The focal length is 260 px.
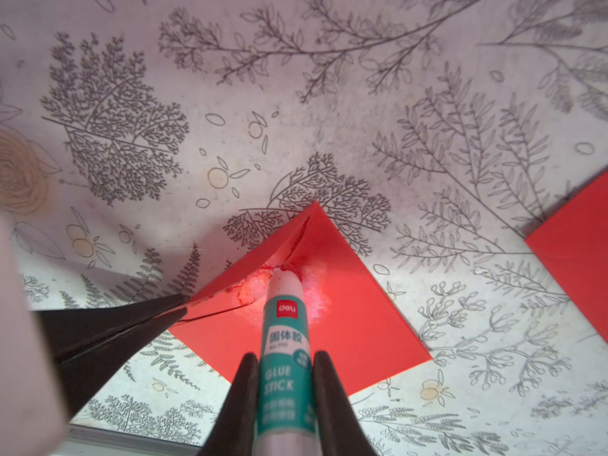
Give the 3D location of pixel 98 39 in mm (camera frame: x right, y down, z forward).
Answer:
(-72, -62, 83)

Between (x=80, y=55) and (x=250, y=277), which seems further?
(x=250, y=277)

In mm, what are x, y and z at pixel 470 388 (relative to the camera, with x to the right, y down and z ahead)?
(103, 94, 171)

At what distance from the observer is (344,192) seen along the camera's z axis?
0.390 ft

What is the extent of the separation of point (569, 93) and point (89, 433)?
13.20 inches

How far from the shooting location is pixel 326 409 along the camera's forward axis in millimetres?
70

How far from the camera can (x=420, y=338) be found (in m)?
0.154

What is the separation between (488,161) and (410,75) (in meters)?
0.049

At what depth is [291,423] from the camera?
0.069 meters

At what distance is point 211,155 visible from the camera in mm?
105

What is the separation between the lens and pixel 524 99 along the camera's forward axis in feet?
0.349

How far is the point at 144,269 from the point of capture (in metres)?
0.125

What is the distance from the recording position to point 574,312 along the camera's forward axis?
0.144m

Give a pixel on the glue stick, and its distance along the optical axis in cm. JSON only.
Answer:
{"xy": [285, 315], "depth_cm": 9.5}

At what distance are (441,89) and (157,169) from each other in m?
0.120

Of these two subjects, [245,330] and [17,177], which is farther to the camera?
[245,330]

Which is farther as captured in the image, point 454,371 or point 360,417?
point 360,417

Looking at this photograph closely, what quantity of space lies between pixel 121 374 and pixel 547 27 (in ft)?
0.870
